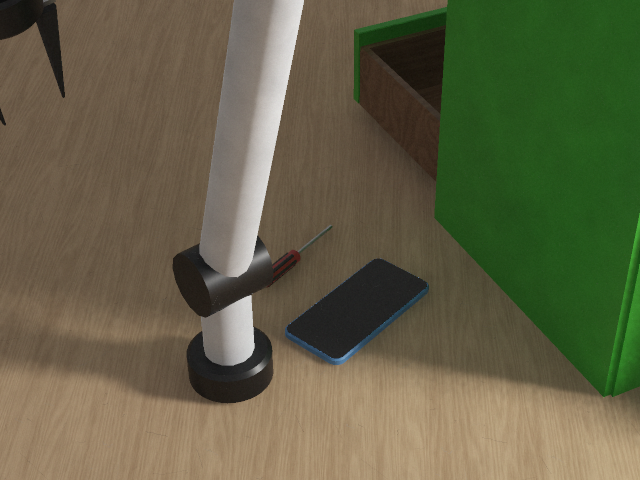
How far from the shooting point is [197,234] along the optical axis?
4.114 feet

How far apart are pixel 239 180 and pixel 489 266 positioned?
1.277 ft

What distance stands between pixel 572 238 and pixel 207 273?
1.056 ft

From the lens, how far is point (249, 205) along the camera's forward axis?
0.910 meters

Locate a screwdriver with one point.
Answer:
[292, 258]

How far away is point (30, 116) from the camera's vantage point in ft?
4.736

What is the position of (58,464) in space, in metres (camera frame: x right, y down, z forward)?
(-0.224, 0.192, 1.004)

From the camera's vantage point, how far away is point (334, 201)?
1298mm

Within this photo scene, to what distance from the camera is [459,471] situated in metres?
0.993

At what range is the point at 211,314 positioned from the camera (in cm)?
99.4

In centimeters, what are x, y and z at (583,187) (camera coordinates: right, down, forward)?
(22.3, -4.4, 99.3)

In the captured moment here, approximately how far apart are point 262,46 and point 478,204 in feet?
1.471

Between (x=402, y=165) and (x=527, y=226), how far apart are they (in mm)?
283

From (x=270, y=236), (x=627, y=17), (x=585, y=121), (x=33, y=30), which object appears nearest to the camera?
(x=627, y=17)

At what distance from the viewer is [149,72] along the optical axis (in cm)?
152.4

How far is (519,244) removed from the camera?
112.0 cm

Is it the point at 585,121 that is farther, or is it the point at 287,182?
the point at 287,182
